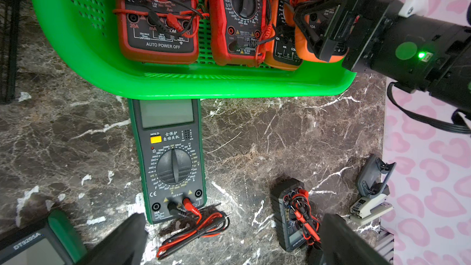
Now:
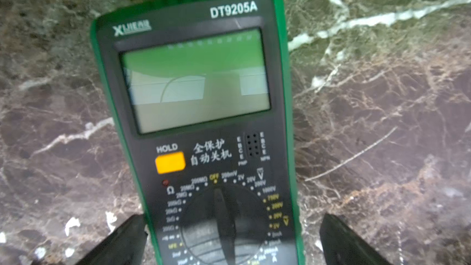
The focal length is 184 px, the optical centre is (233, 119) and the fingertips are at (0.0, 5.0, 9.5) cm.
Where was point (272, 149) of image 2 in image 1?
[193, 135]
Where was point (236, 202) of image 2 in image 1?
[180, 155]
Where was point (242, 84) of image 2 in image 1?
[184, 112]
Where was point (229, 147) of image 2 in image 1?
[178, 134]
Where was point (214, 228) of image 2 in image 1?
[171, 166]
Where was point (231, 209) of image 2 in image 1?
[177, 158]
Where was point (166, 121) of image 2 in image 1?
[154, 123]
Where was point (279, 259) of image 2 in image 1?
[195, 180]
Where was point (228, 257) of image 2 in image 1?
[175, 179]
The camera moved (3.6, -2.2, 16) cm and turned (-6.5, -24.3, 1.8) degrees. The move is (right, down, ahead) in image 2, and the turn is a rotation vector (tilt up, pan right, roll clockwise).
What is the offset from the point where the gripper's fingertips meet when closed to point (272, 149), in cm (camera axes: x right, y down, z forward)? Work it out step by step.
Match in image 1: (193, 135)
Lens distortion: small
With the camera's turn undone = (193, 135) rotated by (6.5, 24.3, -1.8) degrees = (272, 114)
Disparity in y = 114 - 149 = -35 px
Pixels from centre = 114 - 119 = -5 px
Depth = (focal length * move down - pixels from centre * move ahead) / disparity = (184 * (-2.2) - (-5) * 16) / (-35) = (-404.8 - (-80)) / (-35) = -324.8 / (-35) = 9.3 cm
Right of the camera = (x - centre x) * depth / focal length = (272 - 233) * 9.3 / 184 = 2.0 cm
Down from the camera = (y - centre y) * depth / focal length = (149 - 119) * 9.3 / 184 = 1.5 cm
Offset = (right, down, depth) - fingertips = (2.0, 1.5, 9.3) - (0.0, 5.0, 9.5) = (2.0, -3.5, -0.2) cm
If I closed now, would that point be between the fingertips? no
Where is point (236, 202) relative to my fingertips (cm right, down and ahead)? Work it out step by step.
Match in image 1: (180, 155)
Lens distortion: small
With the camera's turn undone = (180, 155) rotated by (6.5, 24.3, -1.8) degrees = (261, 133)
Disparity in y = 133 - 202 = -69 px
Pixels from centre = 133 - 119 = 14 px
Depth = (focal length * move down - pixels from centre * move ahead) / disparity = (184 * (-2.2) - 14 * 16) / (-69) = (-404.8 - 224) / (-69) = -628.8 / (-69) = 9.1 cm
Right of the camera: about 0.2 cm
Down from the camera: about 3.8 cm
Offset = (right, down, depth) - fingertips = (0.2, 3.8, 9.1) - (0.0, 5.0, 9.5) = (0.2, -1.2, -0.4) cm
If I closed now, would that point be between the fingertips? maybe
